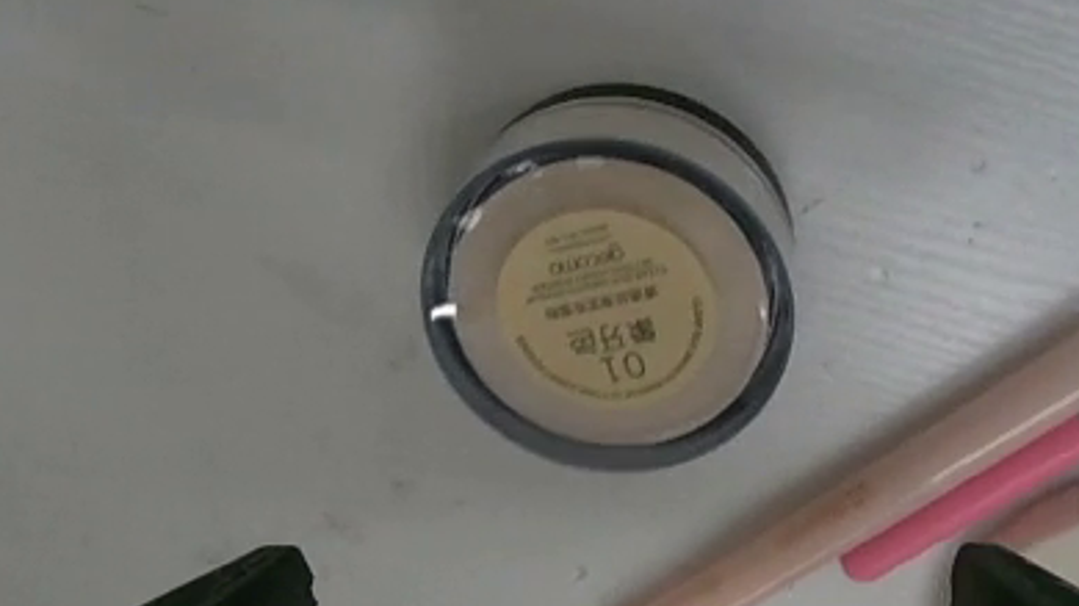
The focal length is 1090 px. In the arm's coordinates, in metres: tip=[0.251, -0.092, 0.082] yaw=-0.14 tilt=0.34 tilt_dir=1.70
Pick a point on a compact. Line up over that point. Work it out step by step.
Compact: at (610, 278)
Spot straight below the gripper: (655, 400)
Offset right in the image ~ -0.007 m
Offset up in the image ~ 0.023 m
Image right, in the arm's axes = (cos(yaw), sin(yaw)) = (cos(-0.14), sin(-0.14)) = (0.990, -0.140)
Image up, in the arm's axes = (-sin(yaw), cos(yaw)) = (0.140, 0.990)
Move = offset right * image right + offset up * image up = -0.007 * (0.990, -0.140) + 0.023 * (0.140, 0.990) = (-0.004, 0.024) m
New position = tip + move = (0.251, -0.092) + (-0.004, 0.024) = (0.247, -0.068) m
Distance to move = sqrt((-0.004)**2 + 0.024**2) = 0.024 m
Already lined up (within 0.02 m)? 0.024 >= 0.02, so no
